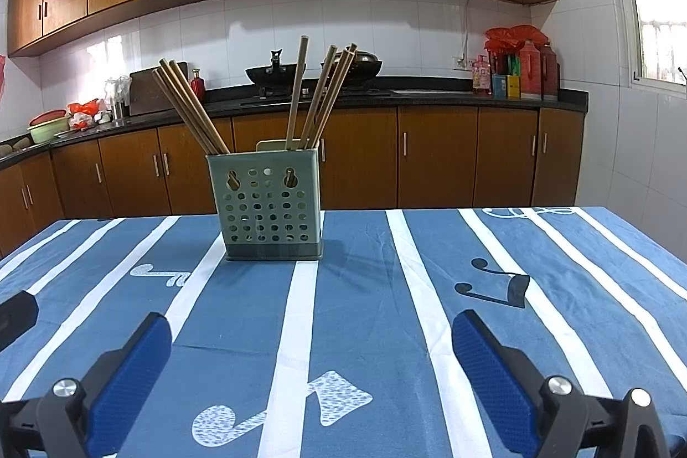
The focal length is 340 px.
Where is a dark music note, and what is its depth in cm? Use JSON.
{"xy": [518, 284], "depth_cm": 34.2}
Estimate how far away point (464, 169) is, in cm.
155.6
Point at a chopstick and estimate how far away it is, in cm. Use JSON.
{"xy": [318, 96], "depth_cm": 32.6}
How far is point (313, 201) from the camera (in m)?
0.403
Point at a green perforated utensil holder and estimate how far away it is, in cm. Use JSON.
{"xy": [265, 191], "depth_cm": 40.0}
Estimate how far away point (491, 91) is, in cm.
179.9
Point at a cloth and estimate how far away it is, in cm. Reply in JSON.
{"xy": [312, 428], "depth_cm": 20.7}
